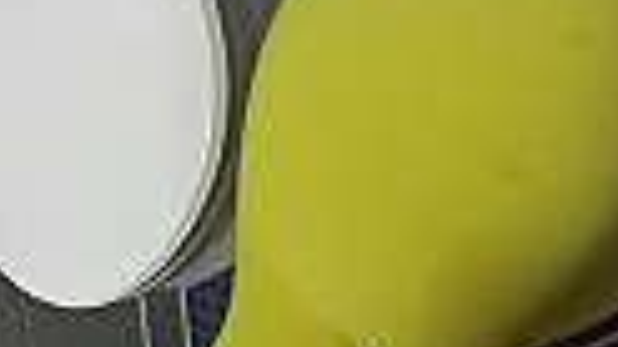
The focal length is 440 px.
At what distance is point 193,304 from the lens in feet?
3.642

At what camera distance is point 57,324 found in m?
0.911

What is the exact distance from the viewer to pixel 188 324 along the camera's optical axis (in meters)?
1.131

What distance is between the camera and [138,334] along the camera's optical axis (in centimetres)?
104.8

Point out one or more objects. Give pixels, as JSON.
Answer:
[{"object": "sponge", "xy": [479, 143]}]

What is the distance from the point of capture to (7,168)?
436 mm

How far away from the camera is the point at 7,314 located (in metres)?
0.841

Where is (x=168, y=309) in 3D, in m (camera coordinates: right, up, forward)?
(-0.349, -0.338, 1.106)

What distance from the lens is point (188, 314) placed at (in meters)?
1.127

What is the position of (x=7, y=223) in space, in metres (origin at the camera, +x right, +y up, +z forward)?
(-0.306, -0.051, 0.456)

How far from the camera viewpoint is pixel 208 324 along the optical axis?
108.0 centimetres
